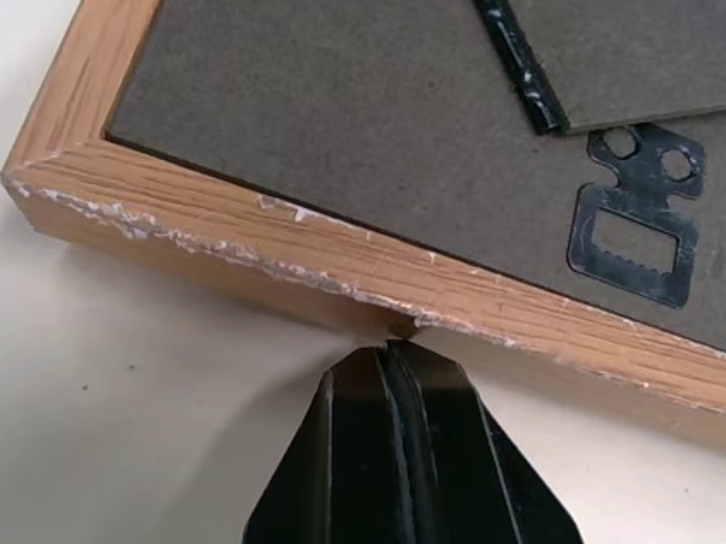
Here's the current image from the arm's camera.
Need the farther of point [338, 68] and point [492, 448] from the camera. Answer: Probably point [338, 68].
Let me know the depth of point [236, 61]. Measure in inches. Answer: Point [236, 61] sits about 3.5 inches away.
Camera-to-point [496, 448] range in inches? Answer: That's 2.8 inches.
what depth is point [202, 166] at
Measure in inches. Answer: Close to 3.3 inches.
